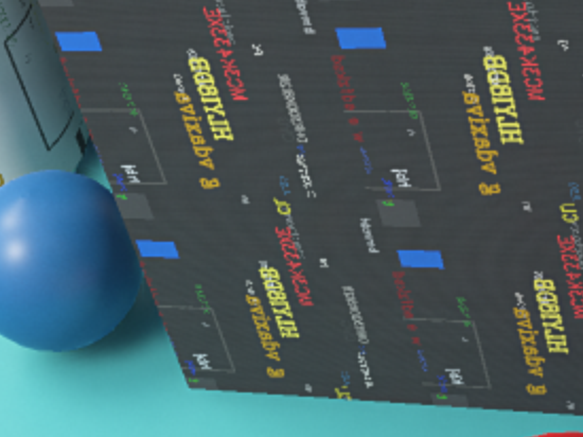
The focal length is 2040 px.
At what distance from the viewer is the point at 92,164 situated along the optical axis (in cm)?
71.1

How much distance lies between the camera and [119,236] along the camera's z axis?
0.620m

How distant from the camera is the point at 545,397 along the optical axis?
0.579 metres

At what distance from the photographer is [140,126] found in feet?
1.785

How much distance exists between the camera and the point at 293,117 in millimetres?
527

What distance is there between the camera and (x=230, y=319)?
592mm

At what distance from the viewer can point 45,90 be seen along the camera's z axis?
0.681m

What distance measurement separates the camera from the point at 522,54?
491 millimetres

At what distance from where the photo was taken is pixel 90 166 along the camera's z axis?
2.331 feet
